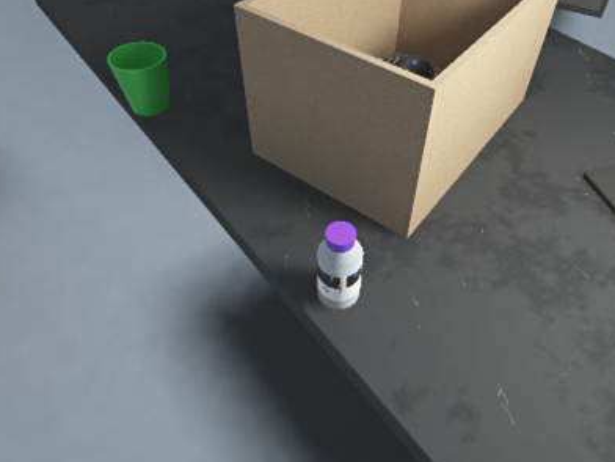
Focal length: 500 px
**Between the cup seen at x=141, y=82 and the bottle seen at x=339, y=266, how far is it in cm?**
around 43.0 centimetres

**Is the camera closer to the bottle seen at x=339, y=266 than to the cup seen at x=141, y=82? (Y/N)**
Y

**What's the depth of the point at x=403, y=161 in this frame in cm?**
around 53.7 centimetres

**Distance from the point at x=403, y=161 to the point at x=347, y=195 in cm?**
around 12.3 centimetres

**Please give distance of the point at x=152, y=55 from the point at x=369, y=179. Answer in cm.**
around 41.1 centimetres

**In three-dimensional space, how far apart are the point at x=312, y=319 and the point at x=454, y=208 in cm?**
around 24.6 centimetres

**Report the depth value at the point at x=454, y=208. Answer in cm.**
around 65.0 centimetres

